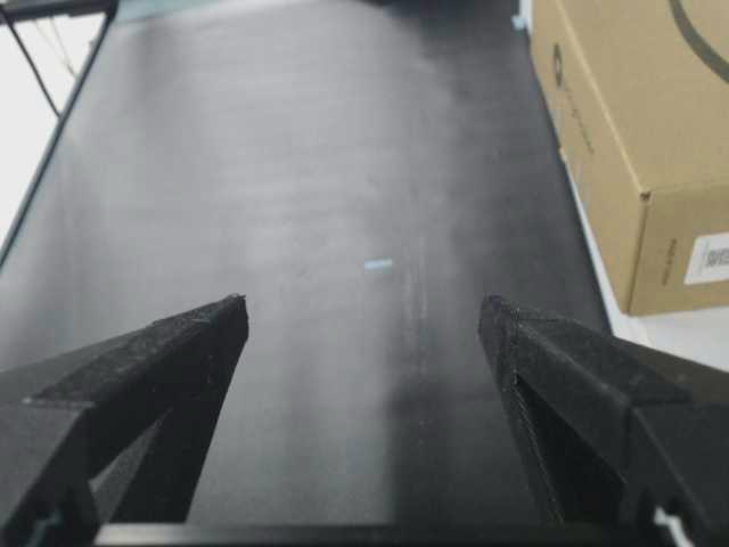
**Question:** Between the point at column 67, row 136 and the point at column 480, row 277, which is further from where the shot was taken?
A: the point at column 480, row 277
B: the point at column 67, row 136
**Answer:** B

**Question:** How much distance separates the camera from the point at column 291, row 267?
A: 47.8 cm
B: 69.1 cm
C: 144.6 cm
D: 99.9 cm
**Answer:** A

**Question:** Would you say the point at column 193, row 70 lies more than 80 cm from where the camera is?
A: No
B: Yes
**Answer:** A

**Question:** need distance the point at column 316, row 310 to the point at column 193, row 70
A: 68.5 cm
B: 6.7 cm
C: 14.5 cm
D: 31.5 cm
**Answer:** D

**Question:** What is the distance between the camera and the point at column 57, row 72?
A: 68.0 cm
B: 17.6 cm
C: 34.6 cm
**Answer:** A

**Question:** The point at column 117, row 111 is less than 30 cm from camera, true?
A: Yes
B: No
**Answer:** B

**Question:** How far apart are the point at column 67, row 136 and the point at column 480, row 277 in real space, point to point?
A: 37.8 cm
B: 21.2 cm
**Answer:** A

